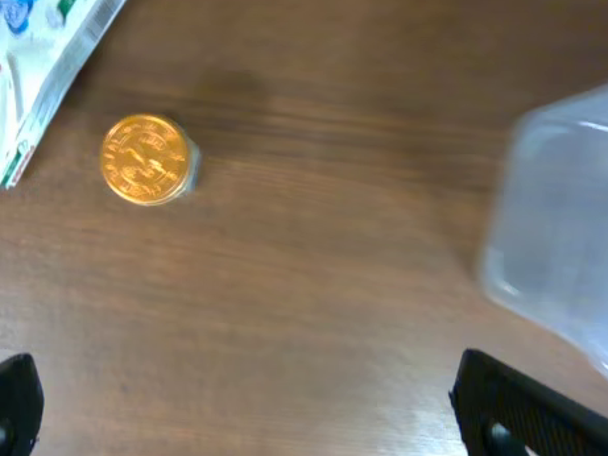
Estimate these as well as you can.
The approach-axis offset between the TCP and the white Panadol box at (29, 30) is 15 centimeters.
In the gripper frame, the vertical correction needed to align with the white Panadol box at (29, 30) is 7 centimeters up.
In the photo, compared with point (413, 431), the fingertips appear higher.
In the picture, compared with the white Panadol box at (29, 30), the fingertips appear lower.
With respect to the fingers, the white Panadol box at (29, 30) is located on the left.
